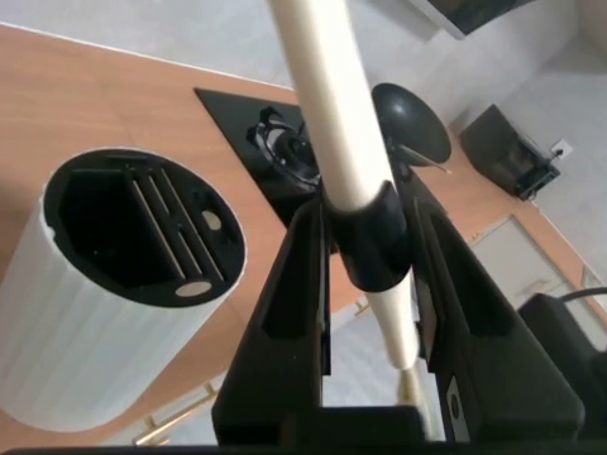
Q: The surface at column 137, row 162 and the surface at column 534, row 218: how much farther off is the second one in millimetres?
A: Approx. 1356 mm.
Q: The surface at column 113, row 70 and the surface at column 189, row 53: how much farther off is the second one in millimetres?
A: Approx. 139 mm.
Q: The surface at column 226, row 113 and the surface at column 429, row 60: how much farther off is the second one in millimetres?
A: Approx. 523 mm.
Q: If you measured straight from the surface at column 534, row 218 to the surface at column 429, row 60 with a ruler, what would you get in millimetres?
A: Approx. 835 mm.
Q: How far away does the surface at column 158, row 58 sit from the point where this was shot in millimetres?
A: Approx. 848 mm.
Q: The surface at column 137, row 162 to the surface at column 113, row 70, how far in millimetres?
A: Approx. 491 mm.
